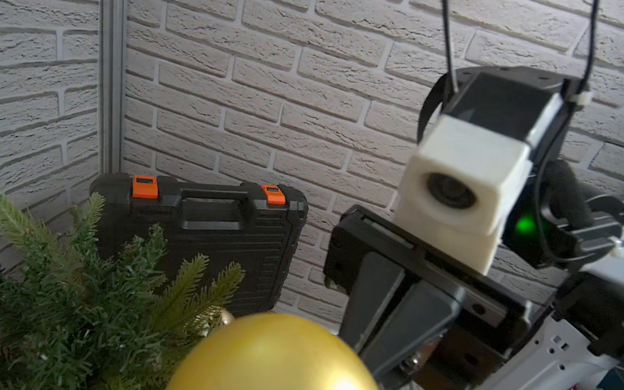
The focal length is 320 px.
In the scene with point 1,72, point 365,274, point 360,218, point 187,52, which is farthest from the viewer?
point 187,52

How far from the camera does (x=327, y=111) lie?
658 mm

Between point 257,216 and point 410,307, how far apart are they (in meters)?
0.452

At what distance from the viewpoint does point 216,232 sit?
589 mm

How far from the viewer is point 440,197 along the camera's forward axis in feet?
0.478

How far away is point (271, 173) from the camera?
71.9 centimetres

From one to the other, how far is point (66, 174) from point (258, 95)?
16.39 inches

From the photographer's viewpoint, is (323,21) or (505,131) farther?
(323,21)

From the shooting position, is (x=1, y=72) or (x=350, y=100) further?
(x=350, y=100)

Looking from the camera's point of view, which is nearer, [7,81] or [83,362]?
[83,362]

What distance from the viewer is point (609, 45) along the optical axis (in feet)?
1.887

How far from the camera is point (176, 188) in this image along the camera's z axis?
0.519 m

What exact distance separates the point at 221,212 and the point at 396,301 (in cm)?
45.6

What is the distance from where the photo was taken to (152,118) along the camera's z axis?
0.702 metres

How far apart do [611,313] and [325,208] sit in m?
0.462

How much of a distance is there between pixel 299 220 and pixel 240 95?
0.268 m

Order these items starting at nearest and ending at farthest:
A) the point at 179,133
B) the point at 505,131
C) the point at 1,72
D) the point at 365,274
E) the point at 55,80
1. the point at 505,131
2. the point at 365,274
3. the point at 1,72
4. the point at 55,80
5. the point at 179,133

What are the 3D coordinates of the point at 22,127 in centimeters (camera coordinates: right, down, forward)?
(-47.4, -10.4, 48.7)

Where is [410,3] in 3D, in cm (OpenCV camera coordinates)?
(15.8, -29.4, 57.9)

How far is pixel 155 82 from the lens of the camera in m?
0.673

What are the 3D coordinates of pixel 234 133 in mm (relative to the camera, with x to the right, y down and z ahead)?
(-170, -122, 694)

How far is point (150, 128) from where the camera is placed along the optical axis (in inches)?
28.02

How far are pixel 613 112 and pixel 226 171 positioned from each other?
707 millimetres
